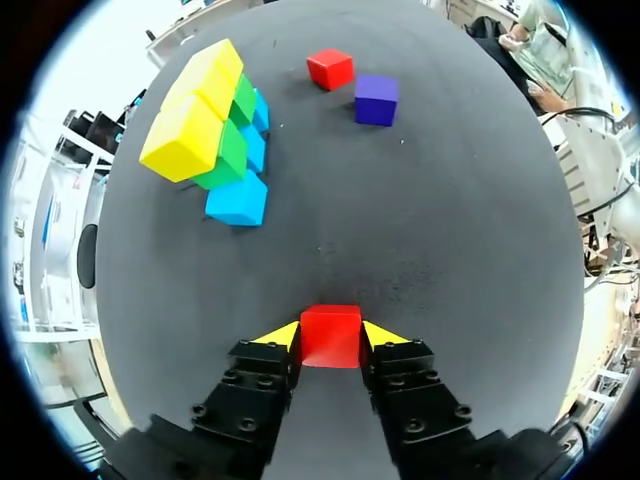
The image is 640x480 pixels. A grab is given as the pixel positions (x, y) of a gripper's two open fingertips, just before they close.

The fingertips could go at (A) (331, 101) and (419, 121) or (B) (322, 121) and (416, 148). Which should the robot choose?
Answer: A

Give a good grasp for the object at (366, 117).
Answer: [[343, 104], [407, 111]]

